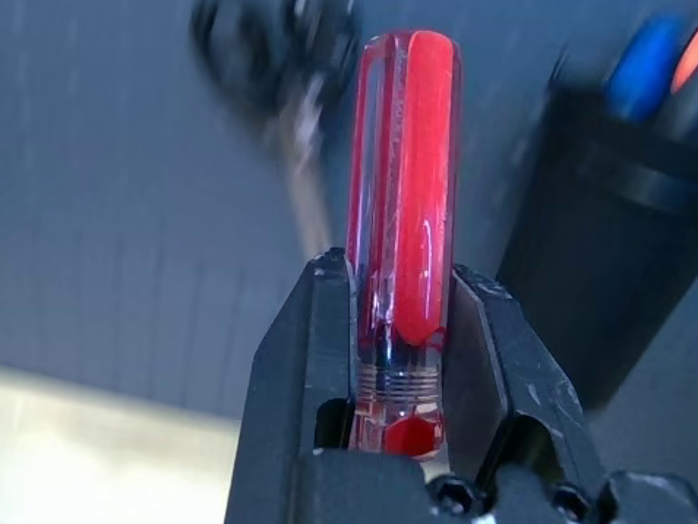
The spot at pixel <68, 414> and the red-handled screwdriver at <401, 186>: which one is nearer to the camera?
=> the red-handled screwdriver at <401, 186>
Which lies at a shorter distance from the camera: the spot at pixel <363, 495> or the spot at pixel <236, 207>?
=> the spot at pixel <363, 495>
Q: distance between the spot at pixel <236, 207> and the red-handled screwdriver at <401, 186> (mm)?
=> 217 mm
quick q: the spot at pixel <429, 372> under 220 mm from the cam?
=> yes
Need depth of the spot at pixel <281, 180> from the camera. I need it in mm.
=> 299 mm
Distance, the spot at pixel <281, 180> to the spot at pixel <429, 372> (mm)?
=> 207 mm
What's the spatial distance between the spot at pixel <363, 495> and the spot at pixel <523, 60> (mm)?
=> 235 mm
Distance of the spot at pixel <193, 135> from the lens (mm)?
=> 288 mm
